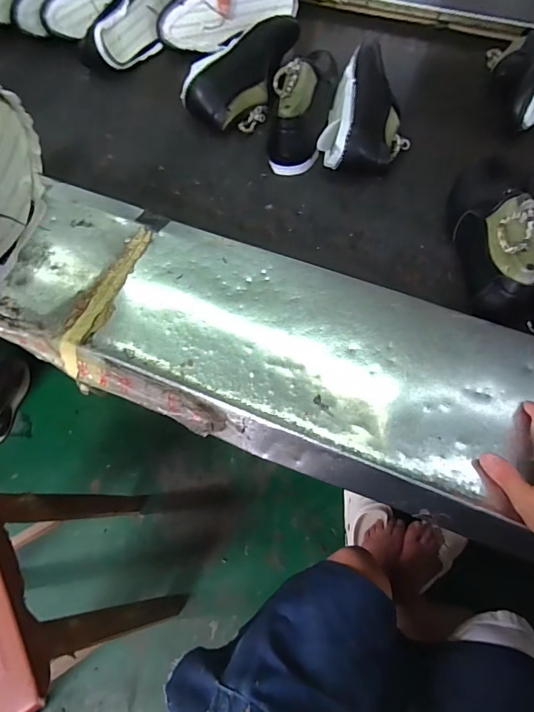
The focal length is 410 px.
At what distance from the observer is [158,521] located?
1.05 metres

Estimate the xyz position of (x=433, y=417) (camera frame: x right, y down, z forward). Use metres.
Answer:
(0.182, 0.069, 0.442)

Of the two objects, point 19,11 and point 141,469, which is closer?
point 19,11

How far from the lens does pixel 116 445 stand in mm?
1152

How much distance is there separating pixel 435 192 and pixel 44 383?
1.17 m

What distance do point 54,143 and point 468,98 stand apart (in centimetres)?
80.5

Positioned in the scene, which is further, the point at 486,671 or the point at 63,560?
the point at 63,560

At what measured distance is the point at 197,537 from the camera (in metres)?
1.04

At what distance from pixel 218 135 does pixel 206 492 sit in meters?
0.85

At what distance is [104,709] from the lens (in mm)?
859

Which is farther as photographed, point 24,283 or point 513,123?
point 513,123

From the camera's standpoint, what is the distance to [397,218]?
648mm

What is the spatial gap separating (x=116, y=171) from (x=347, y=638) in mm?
791

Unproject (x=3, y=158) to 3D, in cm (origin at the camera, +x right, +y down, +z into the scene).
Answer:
(-28.1, -20.9, 45.2)

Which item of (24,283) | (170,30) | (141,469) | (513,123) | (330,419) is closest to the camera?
(330,419)

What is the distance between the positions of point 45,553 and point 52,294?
2.435ft

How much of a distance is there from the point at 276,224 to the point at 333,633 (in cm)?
57.3

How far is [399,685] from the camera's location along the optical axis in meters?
0.49

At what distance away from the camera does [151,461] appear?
114.0 centimetres

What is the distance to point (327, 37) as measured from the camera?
3.159ft

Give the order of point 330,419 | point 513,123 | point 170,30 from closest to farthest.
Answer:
point 330,419 → point 513,123 → point 170,30

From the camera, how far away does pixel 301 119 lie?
666 millimetres

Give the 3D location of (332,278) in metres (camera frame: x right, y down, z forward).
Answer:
(0.085, -0.099, 0.538)
